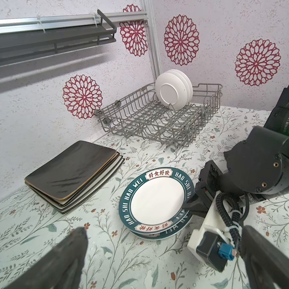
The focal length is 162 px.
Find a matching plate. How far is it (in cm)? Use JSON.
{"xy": [161, 231], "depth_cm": 32.5}
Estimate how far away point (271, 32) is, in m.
0.604
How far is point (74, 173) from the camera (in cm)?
47.5
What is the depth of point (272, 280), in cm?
7.4
